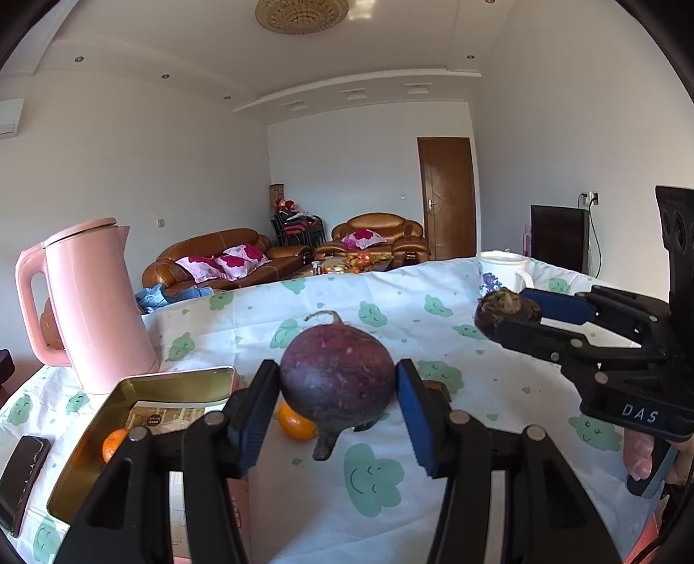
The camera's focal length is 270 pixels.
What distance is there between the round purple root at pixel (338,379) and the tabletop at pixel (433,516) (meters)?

0.13 meters.

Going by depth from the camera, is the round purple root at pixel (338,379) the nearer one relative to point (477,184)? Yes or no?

Yes.

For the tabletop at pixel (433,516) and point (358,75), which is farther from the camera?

Point (358,75).

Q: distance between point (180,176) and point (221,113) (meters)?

1.35 meters.

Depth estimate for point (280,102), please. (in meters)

3.44 meters.

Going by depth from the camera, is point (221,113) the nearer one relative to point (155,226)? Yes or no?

No.

